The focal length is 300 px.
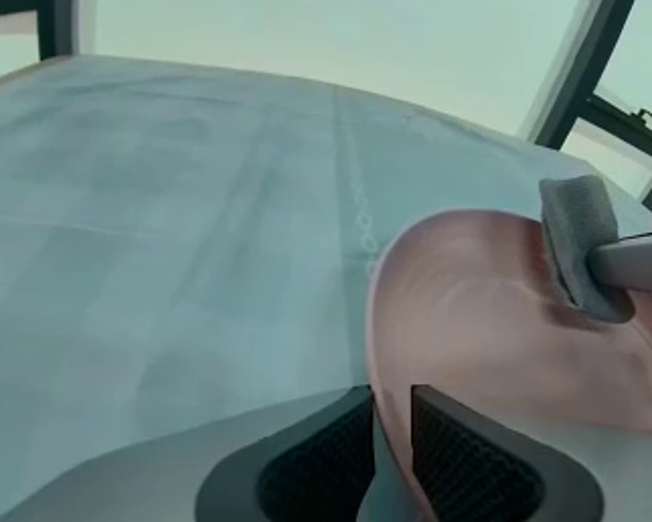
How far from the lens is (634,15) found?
1.639 ft

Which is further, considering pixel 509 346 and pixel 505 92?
pixel 505 92

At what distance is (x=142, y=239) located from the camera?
0.175m

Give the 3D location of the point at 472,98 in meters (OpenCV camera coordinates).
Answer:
(0.462, -0.533, 0.830)

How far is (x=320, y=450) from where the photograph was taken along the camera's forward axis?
3.04 inches

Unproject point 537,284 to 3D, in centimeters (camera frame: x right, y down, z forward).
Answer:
(14.0, 1.8, 17.4)

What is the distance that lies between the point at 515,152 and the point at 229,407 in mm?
590

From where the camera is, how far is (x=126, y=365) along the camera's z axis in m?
0.122

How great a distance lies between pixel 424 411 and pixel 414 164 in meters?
0.293

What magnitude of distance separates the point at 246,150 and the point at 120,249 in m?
0.156

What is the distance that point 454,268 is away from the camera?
0.170m

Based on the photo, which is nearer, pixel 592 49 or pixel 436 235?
pixel 436 235

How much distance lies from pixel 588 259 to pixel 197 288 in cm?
23.2

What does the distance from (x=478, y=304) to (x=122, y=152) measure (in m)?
0.302

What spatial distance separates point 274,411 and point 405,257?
95 millimetres

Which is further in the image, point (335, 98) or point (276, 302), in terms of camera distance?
point (335, 98)

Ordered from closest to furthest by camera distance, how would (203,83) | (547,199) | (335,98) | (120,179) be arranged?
(547,199), (120,179), (203,83), (335,98)

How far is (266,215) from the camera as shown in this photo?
0.696 feet

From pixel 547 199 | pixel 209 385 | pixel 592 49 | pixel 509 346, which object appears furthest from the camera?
pixel 592 49

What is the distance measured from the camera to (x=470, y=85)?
80.4 cm

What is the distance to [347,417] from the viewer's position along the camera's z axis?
0.290 ft

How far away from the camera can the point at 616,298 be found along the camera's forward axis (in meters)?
0.140

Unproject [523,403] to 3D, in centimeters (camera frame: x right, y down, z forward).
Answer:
(9.5, 7.5, 12.7)
